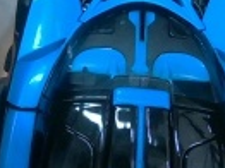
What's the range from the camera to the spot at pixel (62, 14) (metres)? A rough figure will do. The spot at pixel (62, 14) sits about 0.09 metres away.
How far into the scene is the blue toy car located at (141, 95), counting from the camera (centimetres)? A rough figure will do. Estimated at 8 centimetres.
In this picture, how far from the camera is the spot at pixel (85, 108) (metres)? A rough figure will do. I'd estimate 0.08 metres.
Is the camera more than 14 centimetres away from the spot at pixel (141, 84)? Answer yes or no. no
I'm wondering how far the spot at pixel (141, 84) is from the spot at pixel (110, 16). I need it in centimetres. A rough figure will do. ~2 centimetres
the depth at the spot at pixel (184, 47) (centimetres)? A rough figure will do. I'd estimate 9 centimetres.
